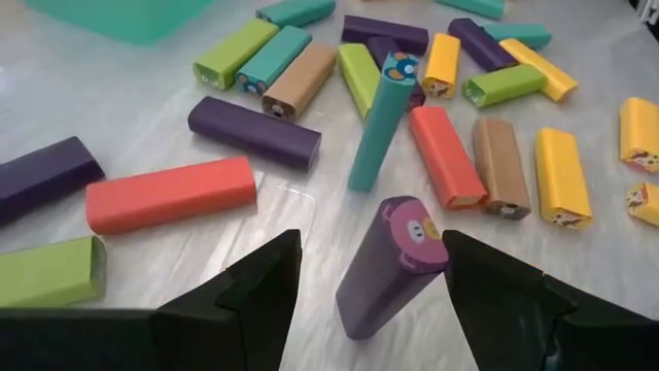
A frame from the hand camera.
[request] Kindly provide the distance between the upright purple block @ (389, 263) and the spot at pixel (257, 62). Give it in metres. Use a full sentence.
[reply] The Euclidean distance from the upright purple block @ (389, 263) to the spot at pixel (257, 62) measures 0.19 m.
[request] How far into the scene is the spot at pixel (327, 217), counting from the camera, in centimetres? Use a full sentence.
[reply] From where the picture was taken, the spot at pixel (327, 217) is about 18 cm away.
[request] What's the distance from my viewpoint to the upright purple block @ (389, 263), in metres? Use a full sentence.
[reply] The upright purple block @ (389, 263) appears at a camera distance of 0.10 m.
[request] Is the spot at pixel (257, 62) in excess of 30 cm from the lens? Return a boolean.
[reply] False
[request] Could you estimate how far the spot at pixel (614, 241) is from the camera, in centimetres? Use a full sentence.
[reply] The spot at pixel (614, 241) is at a depth of 20 cm.
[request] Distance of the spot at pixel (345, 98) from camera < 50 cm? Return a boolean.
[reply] True
